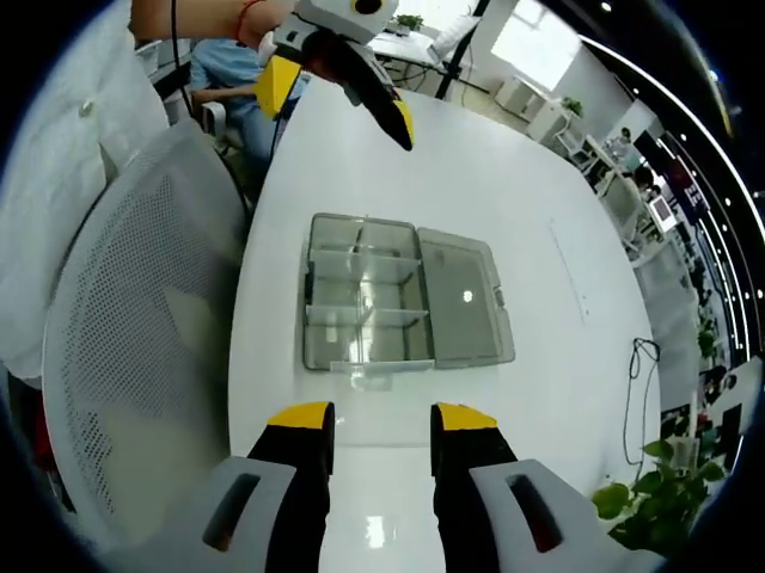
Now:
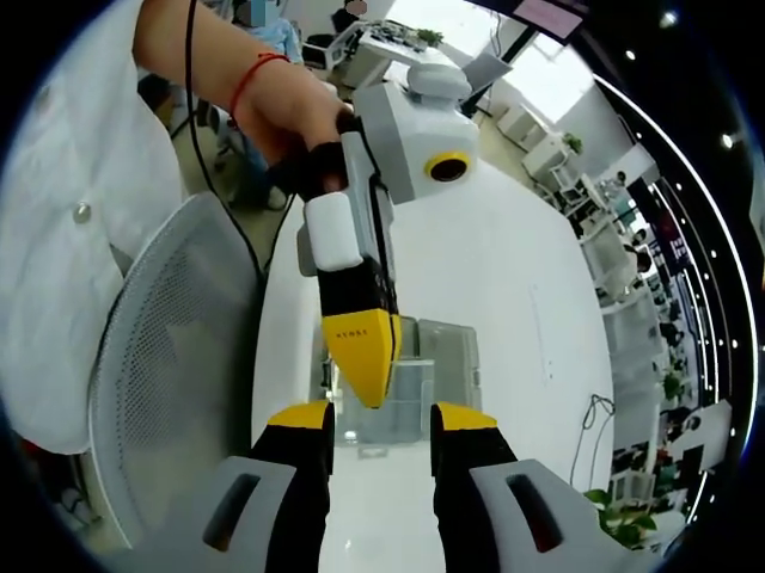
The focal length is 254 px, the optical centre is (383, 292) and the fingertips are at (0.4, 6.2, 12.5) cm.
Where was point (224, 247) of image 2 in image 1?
[208, 175]
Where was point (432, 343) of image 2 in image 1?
[438, 257]
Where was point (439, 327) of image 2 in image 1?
[444, 239]
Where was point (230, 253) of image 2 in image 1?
[214, 182]
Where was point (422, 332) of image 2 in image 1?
[424, 244]
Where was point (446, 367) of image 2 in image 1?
[459, 283]
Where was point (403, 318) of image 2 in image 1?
[399, 224]
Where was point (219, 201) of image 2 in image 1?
[203, 133]
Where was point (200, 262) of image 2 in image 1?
[183, 181]
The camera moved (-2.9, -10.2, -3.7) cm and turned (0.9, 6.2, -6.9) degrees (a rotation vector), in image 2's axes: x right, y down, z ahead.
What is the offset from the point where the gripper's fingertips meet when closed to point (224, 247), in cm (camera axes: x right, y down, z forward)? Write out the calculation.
In image 1: (208, 175)
Lens distortion: too large to triangulate
Depth by eye: about 22.2 cm
Right of the camera: about -16.5 cm
Down from the camera: about -4.6 cm
From the fingertips = (right, down, depth) - fingertips = (-16.5, -4.6, 22.2) - (0.4, 6.2, 12.5) = (-16.9, -10.8, 9.7) cm
Would the fingertips close on that exact spot? no
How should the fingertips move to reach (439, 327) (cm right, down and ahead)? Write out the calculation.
In image 1: (444, 239)
Lens distortion: small
Corrected for the turn = (444, 239) rotated by (-0.9, -6.2, 6.9) degrees = (421, 250)
Shift in y = 250 - 327 = -77 px
Pixels from centre = 250 - 292 = -42 px
Depth = (focal length * move down - pixels from centre * move ahead) / shift = (254 * (-10.2) - (-42) * (-3.7)) / (-77) = (-2590.8 - 155.4) / (-77) = -2746.2 / (-77) = 35.7 cm
Right of the camera: about 8.0 cm
Down from the camera: about 5.1 cm
From the fingertips = (right, down, depth) - fingertips = (8.0, 5.1, 35.7) - (0.4, 6.2, 12.5) = (7.6, -1.1, 23.2) cm
Would the fingertips close on that exact spot? no
